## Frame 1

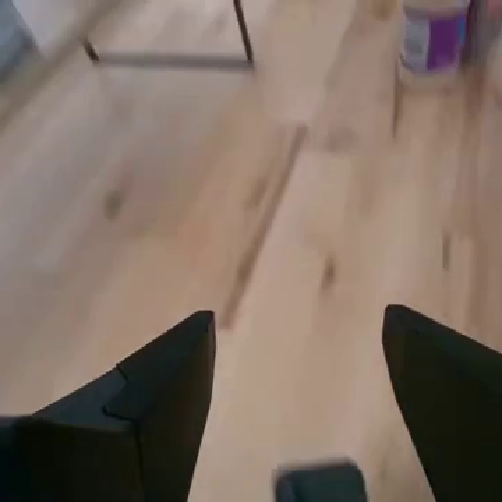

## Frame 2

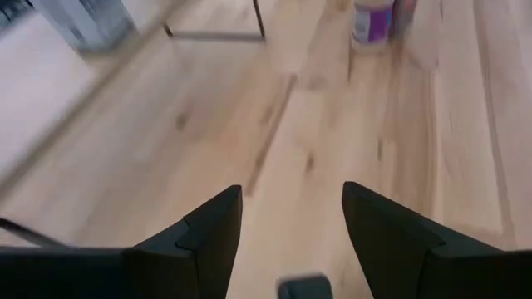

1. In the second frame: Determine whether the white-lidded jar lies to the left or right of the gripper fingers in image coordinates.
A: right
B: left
A
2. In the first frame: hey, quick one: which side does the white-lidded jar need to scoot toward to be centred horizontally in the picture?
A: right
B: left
B
